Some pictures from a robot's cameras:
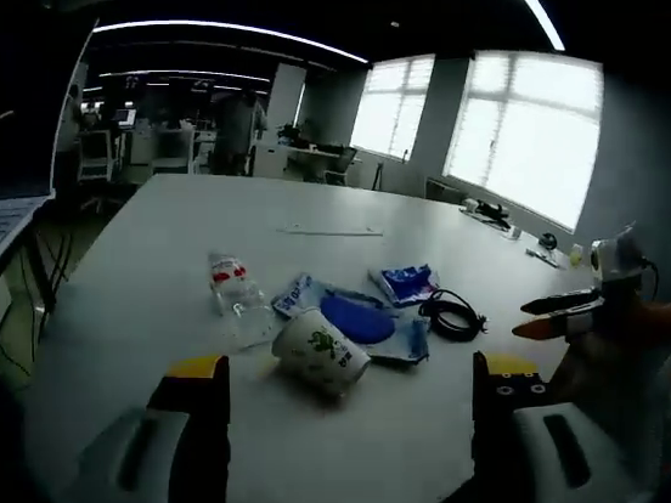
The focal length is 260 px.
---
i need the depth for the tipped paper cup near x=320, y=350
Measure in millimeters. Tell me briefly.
Roughly 225mm.

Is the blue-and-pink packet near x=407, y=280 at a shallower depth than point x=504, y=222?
Yes

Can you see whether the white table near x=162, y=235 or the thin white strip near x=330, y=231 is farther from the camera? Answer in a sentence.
It's the thin white strip.

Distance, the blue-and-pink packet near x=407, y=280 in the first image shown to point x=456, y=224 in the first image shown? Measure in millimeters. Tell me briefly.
approx 816mm

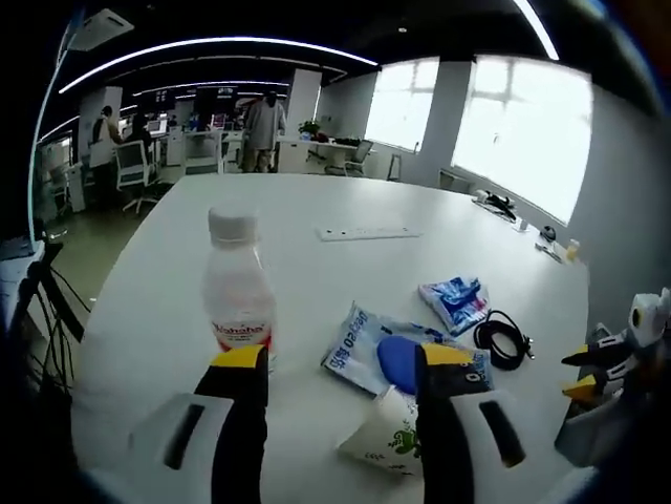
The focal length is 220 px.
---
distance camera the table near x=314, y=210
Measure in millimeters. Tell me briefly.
Approximately 597mm.

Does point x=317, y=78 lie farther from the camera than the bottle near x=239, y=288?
Yes

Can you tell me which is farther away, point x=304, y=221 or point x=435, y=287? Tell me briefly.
Probably point x=304, y=221.

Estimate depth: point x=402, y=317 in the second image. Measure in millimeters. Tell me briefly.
307mm from the camera.

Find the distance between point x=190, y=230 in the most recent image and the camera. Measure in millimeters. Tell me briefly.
Roughly 402mm from the viewpoint.

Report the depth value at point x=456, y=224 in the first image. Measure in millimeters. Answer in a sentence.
Point x=456, y=224 in the first image sits about 1119mm away.

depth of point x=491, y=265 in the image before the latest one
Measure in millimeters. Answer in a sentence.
Point x=491, y=265 in the image before the latest one sits about 708mm away.

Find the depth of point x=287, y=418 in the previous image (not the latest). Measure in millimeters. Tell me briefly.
Looks like 202mm.

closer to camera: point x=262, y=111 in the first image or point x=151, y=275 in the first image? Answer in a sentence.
Point x=151, y=275 in the first image is in front.

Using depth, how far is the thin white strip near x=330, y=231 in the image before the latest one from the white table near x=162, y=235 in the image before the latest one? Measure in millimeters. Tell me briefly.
About 411mm.

